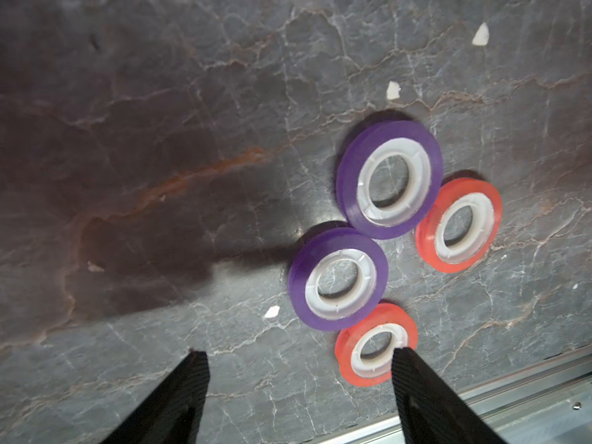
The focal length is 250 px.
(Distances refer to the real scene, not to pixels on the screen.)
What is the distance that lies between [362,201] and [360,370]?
0.105 m

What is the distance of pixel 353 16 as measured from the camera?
0.096 meters

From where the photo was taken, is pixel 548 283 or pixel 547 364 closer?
pixel 548 283

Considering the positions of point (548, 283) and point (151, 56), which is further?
point (548, 283)

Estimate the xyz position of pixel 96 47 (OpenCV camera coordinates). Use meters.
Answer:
(-0.064, -0.052, 0.081)

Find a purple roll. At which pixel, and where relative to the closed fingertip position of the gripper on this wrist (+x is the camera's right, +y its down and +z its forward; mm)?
[339, 278], offset (22, -21, 41)

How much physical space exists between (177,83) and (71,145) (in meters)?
0.042

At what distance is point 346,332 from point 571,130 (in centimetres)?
17.4

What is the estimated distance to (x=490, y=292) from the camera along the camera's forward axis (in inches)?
6.93

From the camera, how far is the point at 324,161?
11.3 cm

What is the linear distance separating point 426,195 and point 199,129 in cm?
10.9

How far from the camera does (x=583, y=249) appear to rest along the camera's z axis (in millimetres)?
188

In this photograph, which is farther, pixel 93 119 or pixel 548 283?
pixel 548 283

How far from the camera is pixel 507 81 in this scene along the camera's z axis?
0.402ft

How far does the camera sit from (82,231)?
0.319ft

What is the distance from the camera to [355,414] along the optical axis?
0.182 m

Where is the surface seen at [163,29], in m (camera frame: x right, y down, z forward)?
(-0.044, -0.060, 0.083)

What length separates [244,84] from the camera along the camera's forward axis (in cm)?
9.4
